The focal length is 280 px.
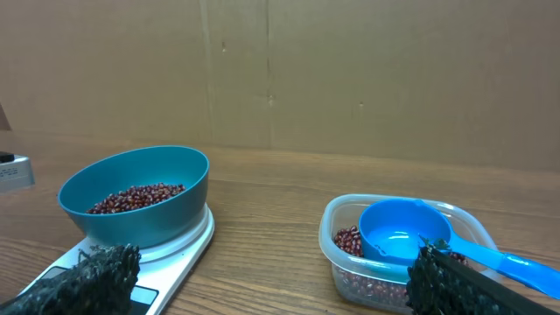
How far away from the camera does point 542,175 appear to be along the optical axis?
0.51 metres

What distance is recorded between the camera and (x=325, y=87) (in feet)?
1.90

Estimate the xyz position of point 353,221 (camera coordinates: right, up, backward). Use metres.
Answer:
(0.090, -0.079, -0.341)

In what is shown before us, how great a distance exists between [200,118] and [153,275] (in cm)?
43.6

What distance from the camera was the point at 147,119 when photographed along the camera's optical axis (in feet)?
2.35

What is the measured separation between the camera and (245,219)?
423 mm

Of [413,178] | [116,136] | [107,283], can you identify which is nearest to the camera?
[107,283]

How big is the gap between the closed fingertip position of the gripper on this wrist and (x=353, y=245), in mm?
230

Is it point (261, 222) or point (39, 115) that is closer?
point (261, 222)

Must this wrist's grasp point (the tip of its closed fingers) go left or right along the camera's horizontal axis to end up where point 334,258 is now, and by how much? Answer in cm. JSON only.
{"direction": "right", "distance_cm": 5.2}

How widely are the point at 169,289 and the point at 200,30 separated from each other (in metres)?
0.51

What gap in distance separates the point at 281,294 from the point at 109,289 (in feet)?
0.83

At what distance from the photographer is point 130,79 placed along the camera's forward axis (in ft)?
2.24

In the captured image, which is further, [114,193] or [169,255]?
[114,193]

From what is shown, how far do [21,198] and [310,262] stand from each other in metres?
0.52

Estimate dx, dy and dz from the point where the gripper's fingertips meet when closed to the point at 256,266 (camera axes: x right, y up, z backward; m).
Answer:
(-0.025, -0.097, -0.245)

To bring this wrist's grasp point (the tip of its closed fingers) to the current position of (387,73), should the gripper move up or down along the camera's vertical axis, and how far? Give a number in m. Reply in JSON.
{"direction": "up", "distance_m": 0.191}

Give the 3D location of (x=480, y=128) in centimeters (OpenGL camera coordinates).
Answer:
(38.6, 5.3, -53.6)

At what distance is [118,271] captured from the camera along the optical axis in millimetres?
83

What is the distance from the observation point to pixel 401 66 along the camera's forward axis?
52.9cm

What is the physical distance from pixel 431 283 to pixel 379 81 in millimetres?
520

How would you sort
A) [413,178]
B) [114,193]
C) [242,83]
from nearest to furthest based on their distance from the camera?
[114,193]
[413,178]
[242,83]

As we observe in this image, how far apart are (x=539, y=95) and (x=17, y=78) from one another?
120.5 cm

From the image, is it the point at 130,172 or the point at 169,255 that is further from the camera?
the point at 130,172

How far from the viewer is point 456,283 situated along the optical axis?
74 millimetres

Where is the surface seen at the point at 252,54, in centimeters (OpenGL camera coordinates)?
(-5.3, 21.1, -59.0)

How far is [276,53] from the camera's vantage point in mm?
577
